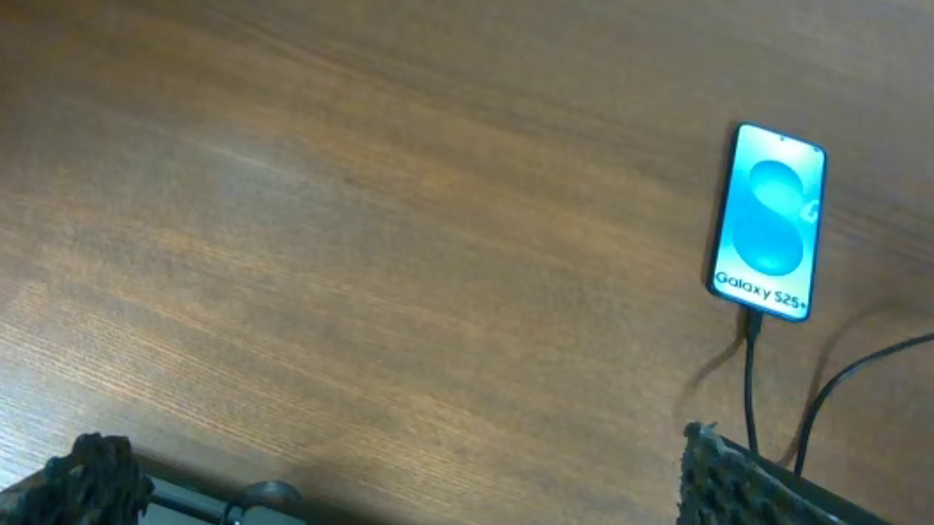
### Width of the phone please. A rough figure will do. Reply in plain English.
I'd estimate 0.08 m.

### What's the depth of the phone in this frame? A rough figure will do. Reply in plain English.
Somewhere near 0.43 m.

